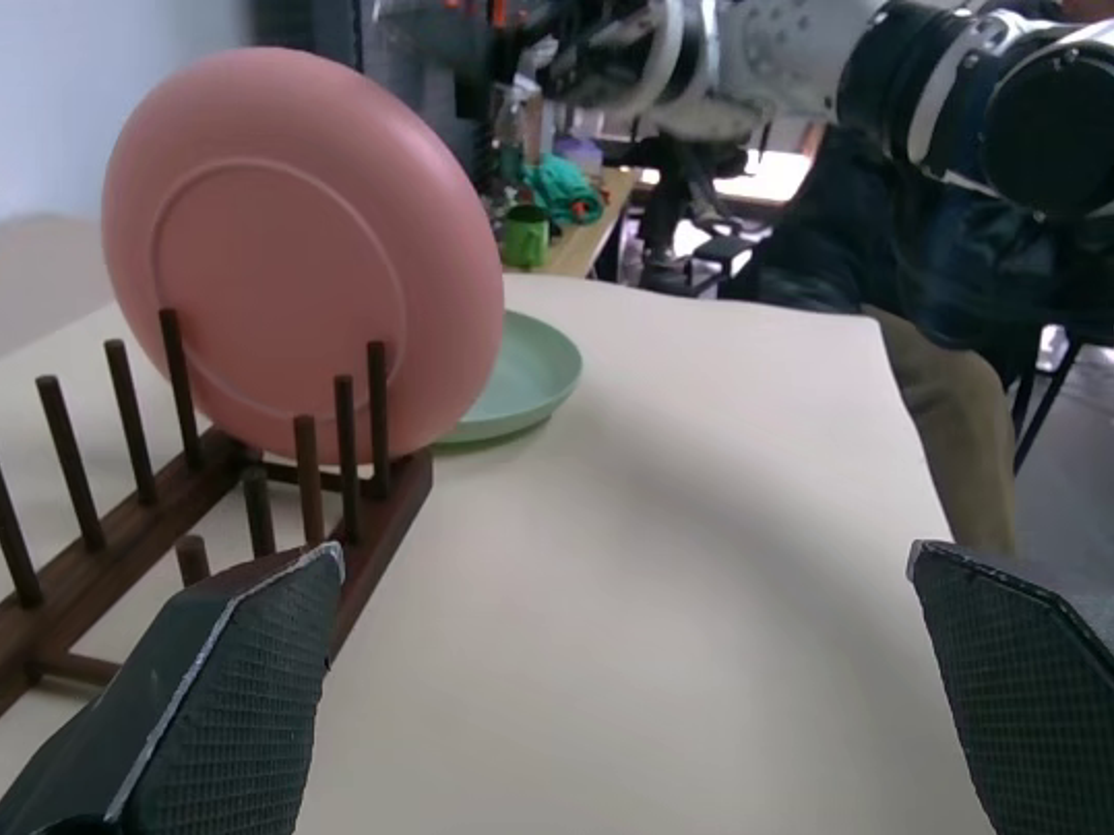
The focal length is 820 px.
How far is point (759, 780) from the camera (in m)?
0.277
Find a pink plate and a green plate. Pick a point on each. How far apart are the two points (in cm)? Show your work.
Pink plate: at (284, 205), depth: about 32.4 cm
Green plate: at (540, 362), depth: about 55.5 cm
Offset across the image: about 10.3 cm
Depth offset = 55.5 - 32.4 = 23.1 cm
Straight-line distance = sqrt(offset across the image^2 + depth offset^2) = sqrt(10.3^2 + 23.1^2) = 25.3 cm
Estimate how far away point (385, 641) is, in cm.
32.1
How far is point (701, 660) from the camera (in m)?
0.327
